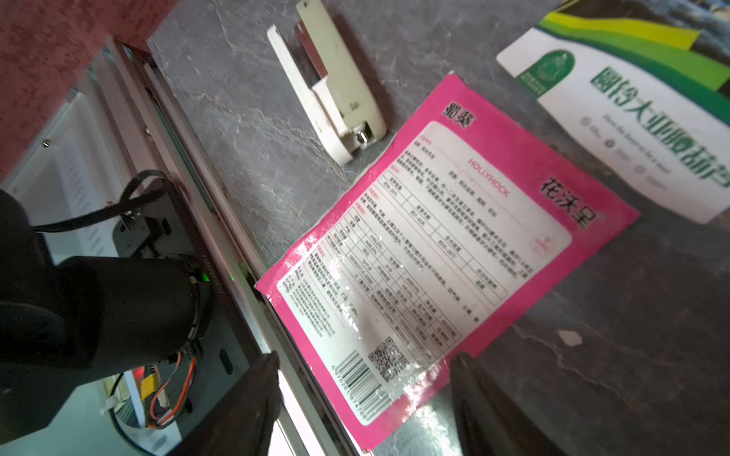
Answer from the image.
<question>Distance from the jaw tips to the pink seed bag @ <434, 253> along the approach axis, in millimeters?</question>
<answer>56</answer>
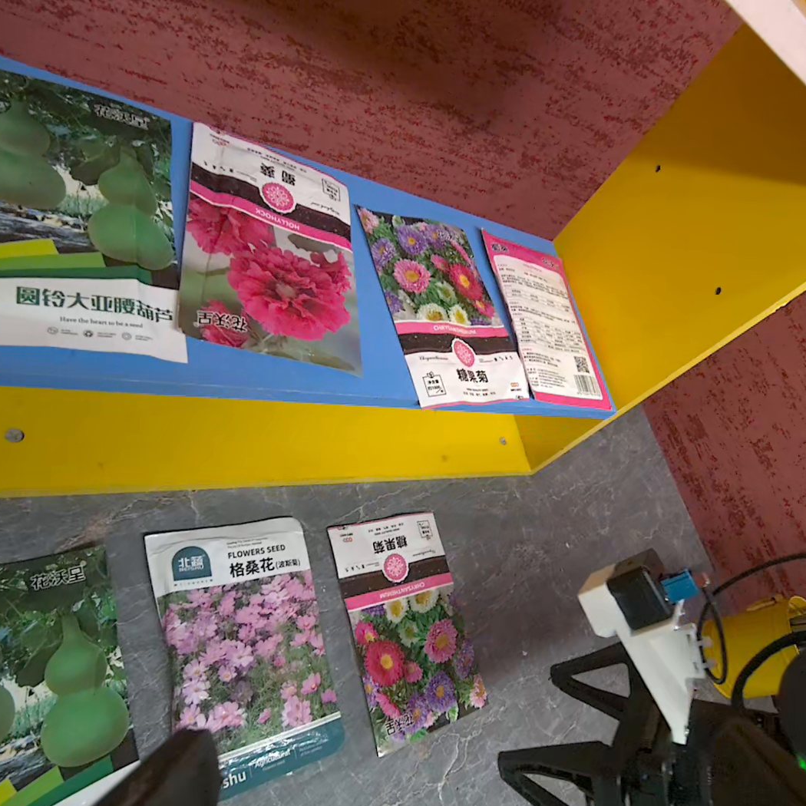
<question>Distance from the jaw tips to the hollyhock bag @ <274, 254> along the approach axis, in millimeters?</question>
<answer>304</answer>
